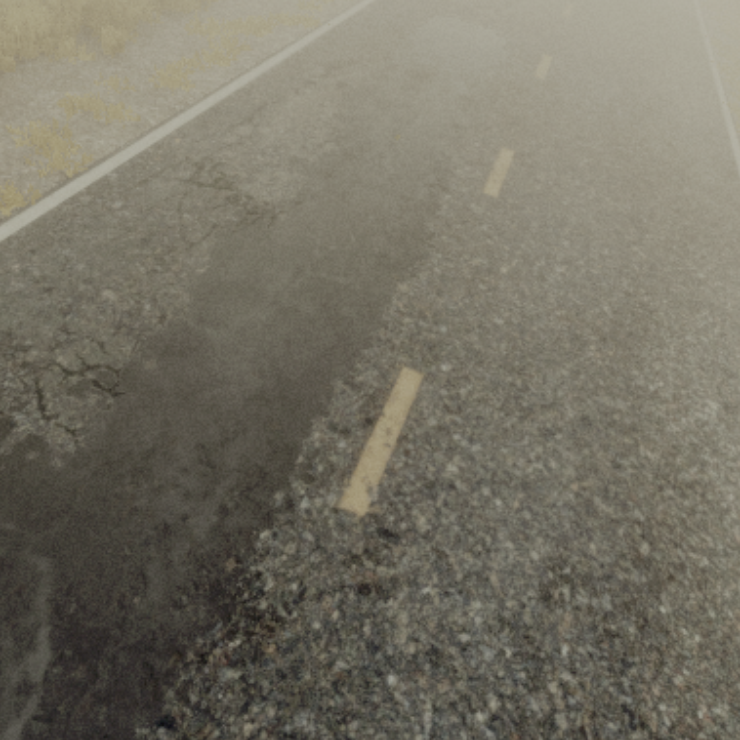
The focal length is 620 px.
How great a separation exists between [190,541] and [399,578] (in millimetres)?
1251

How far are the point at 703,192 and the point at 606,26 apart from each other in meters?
7.93

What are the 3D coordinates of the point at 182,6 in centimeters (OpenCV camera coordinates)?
(-306, -581, 1030)

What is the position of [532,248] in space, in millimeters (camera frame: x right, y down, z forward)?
(1714, -1279, 6990)

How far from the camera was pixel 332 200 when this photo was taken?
6.70 meters

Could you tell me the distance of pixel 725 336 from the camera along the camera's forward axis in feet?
22.4

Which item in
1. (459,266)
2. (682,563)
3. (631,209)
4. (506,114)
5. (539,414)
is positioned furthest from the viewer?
(506,114)

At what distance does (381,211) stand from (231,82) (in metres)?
3.38

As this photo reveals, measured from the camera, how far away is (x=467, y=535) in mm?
4038

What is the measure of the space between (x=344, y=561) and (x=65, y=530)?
1605 millimetres

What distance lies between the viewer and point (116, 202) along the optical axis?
583 centimetres

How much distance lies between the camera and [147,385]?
4.25 m

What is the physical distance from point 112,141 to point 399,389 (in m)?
4.54

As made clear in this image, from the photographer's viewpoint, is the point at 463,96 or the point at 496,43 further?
the point at 496,43

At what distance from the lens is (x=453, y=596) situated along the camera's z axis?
12.1ft

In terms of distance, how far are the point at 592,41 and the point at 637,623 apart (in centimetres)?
1356

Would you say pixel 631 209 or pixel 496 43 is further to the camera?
pixel 496 43

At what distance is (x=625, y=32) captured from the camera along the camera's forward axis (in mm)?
15552

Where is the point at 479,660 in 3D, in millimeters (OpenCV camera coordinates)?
(602, 1636, 3446)

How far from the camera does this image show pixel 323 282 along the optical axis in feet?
18.4

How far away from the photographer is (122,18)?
9021 millimetres

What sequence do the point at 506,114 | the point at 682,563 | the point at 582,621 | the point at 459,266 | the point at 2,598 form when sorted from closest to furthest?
the point at 2,598, the point at 582,621, the point at 682,563, the point at 459,266, the point at 506,114

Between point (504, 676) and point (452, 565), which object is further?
point (452, 565)
